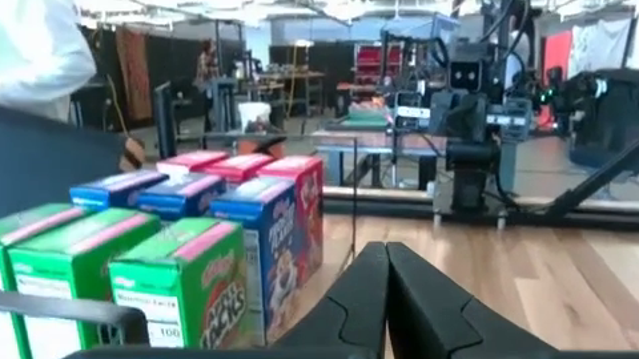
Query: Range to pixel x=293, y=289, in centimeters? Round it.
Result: 38 centimeters
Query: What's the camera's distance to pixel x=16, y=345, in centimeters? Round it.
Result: 26 centimeters
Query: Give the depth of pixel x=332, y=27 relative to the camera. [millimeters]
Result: 4456 millimeters
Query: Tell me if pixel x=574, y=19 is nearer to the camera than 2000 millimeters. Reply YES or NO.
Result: NO
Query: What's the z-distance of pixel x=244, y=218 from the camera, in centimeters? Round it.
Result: 31 centimeters
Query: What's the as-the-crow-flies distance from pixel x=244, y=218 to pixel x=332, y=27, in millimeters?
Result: 4441 millimeters
